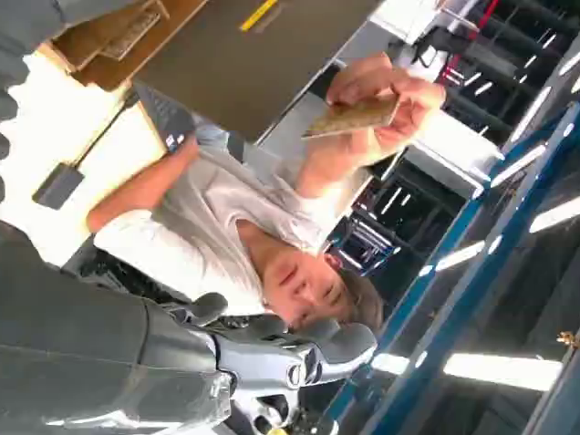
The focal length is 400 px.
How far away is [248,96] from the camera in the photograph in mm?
470

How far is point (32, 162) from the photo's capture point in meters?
0.498

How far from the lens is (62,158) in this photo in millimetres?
539

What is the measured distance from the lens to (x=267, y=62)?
490 millimetres

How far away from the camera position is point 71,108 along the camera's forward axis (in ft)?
1.640

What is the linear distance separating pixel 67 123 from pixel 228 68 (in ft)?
0.742

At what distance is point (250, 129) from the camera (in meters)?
0.447

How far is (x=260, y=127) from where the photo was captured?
1.467 feet

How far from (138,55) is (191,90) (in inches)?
4.78

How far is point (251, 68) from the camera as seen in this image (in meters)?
0.489

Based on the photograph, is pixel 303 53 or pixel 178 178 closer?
pixel 303 53

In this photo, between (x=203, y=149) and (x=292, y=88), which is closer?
(x=292, y=88)

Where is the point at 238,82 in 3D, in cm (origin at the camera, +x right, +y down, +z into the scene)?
(-6.4, -16.5, 48.1)

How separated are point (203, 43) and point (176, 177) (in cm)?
32.4

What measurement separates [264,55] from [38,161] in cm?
32.9

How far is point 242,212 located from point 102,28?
479 millimetres

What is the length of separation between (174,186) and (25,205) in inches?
11.53

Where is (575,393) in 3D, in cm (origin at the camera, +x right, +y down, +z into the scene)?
(150.2, 92.9, 212.2)

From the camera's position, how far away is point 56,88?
0.458 m

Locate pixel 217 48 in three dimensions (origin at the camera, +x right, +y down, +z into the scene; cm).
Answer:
(-9.5, -22.0, 51.2)
